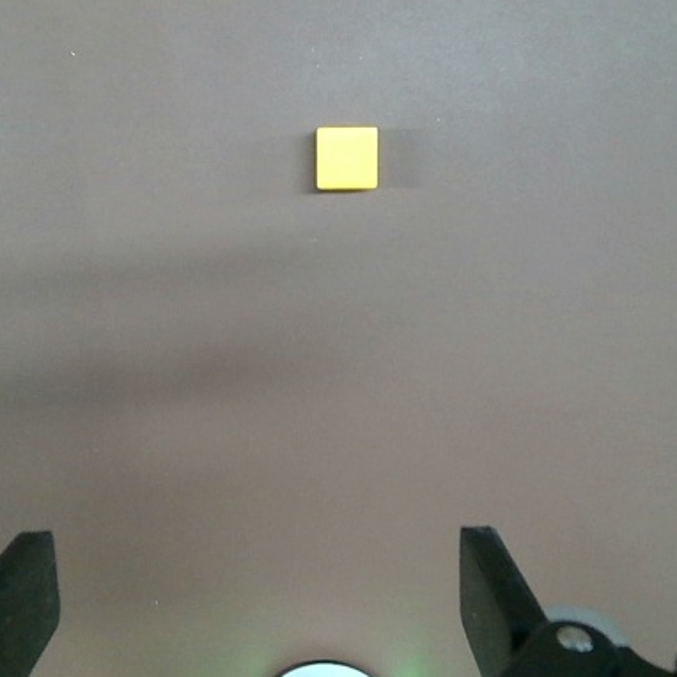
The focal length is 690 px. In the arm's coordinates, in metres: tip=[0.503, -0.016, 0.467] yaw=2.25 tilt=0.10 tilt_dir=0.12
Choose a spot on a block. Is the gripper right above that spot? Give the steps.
Block: pixel (344, 149)
Going straight down, the gripper lands at: (315, 250)
Gap right in the image ≈ 0.027 m
Gap up in the image ≈ 0.090 m
Image right, in the arm's axes = (cos(yaw), sin(yaw)) = (cos(2.25), sin(2.25)) = (-0.628, 0.778)
Image up, in the arm's axes = (-sin(yaw), cos(yaw)) = (-0.778, -0.628)
Move = gap right × image right + gap up × image up = 0.027 × (-0.628, 0.778) + 0.090 × (-0.778, -0.628) = (-0.087, -0.036) m
Goal = tip + move = (0.503, -0.016) + (-0.087, -0.036) = (0.416, -0.052) m
Distance to move = √((-0.087)² + (-0.036)²) = 0.094 m
Lined up (within 0.02 m)? 0.094 ≥ 0.02, so no
